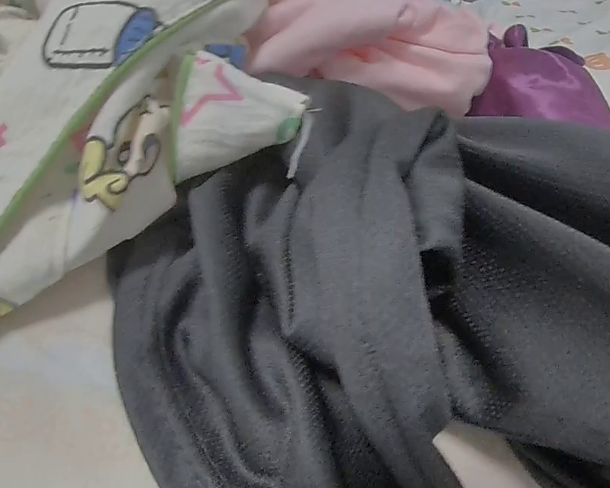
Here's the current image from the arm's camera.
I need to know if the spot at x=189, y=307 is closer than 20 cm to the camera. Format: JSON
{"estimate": true}
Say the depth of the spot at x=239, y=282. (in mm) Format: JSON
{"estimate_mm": 114}
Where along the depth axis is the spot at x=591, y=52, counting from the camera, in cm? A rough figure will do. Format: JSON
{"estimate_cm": 50}
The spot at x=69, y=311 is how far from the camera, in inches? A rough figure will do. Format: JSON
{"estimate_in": 5}
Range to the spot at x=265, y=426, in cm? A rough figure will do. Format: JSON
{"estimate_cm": 9}
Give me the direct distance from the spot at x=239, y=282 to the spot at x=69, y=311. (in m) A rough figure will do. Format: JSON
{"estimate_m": 0.06}
